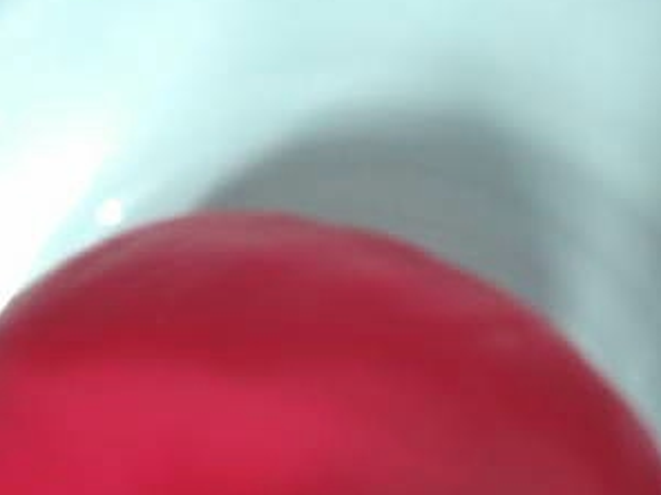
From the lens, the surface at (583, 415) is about 88 millimeters away.
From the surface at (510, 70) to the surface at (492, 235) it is 21 millimeters.
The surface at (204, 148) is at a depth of 129 millimeters.
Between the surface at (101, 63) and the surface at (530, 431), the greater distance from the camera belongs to the surface at (101, 63).
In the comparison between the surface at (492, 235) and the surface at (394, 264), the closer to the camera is the surface at (394, 264).
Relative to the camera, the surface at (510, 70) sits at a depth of 124 millimeters.
